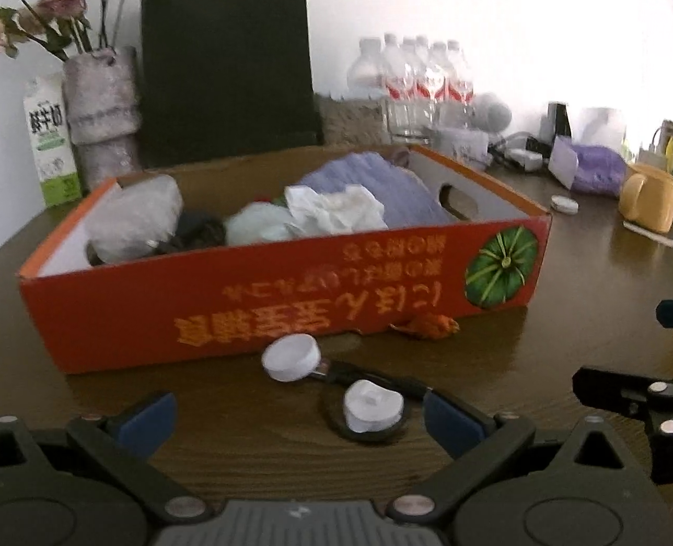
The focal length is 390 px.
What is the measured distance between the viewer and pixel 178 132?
53.5 centimetres

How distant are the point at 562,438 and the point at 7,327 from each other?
37.6cm

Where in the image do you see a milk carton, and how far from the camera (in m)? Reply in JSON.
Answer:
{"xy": [52, 145], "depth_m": 0.501}

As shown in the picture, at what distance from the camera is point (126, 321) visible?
0.618ft

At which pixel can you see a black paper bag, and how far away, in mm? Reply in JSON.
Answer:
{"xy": [229, 62], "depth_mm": 502}

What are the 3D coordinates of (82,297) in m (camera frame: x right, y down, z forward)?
(-0.133, 0.011, 0.174)

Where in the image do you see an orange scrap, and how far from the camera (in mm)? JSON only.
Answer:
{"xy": [429, 323], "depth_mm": 232}

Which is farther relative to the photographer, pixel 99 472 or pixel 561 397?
pixel 561 397

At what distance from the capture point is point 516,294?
10.00 inches

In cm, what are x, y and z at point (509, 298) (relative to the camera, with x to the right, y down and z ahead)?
(12.2, 1.6, 25.4)

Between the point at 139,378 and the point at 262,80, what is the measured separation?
1.552 feet

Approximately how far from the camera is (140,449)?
0.101 metres

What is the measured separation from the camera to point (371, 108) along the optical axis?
58.1 centimetres

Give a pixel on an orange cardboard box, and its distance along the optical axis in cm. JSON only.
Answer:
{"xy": [251, 303], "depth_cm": 20.3}

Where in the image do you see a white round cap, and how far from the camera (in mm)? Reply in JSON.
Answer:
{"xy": [291, 359], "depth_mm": 200}

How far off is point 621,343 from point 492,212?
0.475 ft

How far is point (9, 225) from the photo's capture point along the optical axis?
0.621m

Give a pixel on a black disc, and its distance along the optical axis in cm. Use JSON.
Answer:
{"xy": [337, 418], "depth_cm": 18.2}

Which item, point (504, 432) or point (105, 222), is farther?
point (105, 222)

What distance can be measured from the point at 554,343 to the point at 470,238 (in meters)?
0.097

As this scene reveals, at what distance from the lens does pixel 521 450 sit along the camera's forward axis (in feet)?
0.259

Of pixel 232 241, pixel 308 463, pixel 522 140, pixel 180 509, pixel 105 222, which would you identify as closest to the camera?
pixel 180 509

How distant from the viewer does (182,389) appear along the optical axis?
19.9 cm
